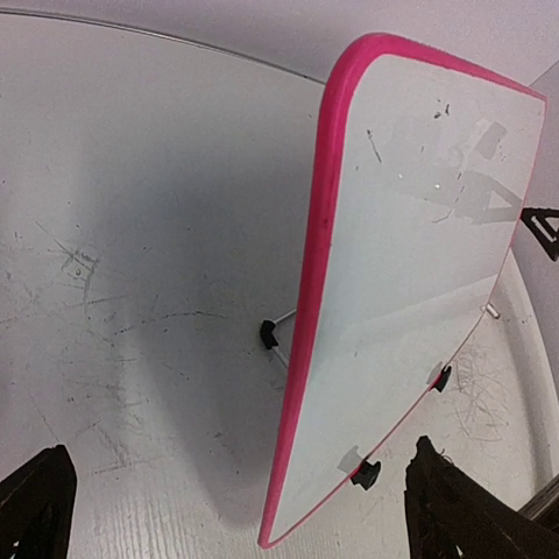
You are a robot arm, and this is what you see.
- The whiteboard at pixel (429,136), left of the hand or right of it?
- With the gripper as reference, the whiteboard at pixel (429,136) sits to the right.
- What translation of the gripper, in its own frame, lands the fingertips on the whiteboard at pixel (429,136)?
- In the end effector's own frame, reaching the whiteboard at pixel (429,136) takes a move of 6.7 centimeters to the right, 7.7 centimeters up and 7.4 centimeters forward.
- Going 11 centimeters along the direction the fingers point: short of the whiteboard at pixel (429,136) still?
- No
